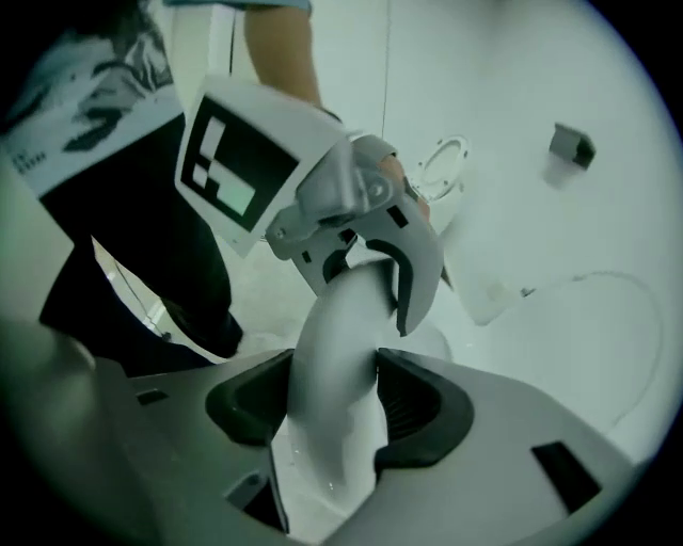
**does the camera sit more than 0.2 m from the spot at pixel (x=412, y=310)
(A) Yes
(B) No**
B

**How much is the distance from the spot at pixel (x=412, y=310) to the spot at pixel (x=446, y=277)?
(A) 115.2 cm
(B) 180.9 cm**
A

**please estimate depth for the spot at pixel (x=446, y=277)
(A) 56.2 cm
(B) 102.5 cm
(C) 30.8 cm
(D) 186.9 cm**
B

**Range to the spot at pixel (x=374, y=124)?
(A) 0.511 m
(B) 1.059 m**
B

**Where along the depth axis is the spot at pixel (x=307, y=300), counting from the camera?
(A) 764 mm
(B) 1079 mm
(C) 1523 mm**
A

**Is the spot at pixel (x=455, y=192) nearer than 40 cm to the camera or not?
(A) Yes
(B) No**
B

